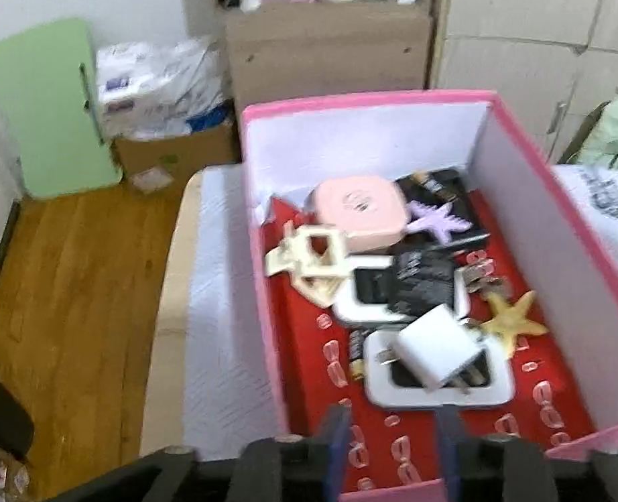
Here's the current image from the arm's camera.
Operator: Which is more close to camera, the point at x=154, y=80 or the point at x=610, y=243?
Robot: point at x=610, y=243
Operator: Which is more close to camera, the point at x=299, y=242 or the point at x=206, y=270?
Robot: point at x=299, y=242
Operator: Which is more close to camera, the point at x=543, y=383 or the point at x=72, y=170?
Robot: point at x=543, y=383
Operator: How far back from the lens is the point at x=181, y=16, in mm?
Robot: 1292
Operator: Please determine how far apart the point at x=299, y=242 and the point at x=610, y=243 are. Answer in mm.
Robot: 298
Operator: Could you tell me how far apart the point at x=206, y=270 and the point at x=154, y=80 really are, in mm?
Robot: 953
